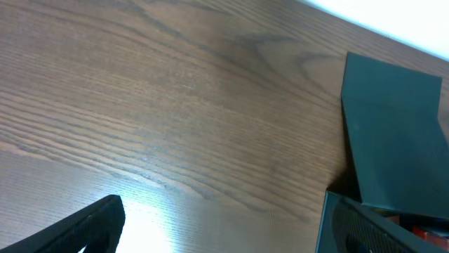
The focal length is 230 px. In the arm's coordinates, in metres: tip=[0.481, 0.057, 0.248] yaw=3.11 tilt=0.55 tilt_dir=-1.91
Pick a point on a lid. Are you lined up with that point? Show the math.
Lid: pixel (390, 93)
Going straight down, the gripper lands at: (194, 159)
Error right in the image ≈ 0.350 m
Error up in the image ≈ 0.114 m
Image right, in the arm's axes = (cos(yaw), sin(yaw)) = (cos(3.11), sin(3.11)) = (-1.000, 0.032)
Image up, in the arm's axes = (-sin(yaw), cos(yaw)) = (-0.032, -1.000)
Move = error right × image right + error up × image up = 0.350 × (-1.000, 0.032) + 0.114 × (-0.032, -1.000) = (-0.354, -0.103) m
New position = tip + move = (0.481, 0.057) + (-0.354, -0.103) = (0.127, -0.046) m
Distance to move = √((-0.354)² + (-0.103)²) = 0.369 m
Lined up (within 0.02 m)? 0.369 ≥ 0.02, so no
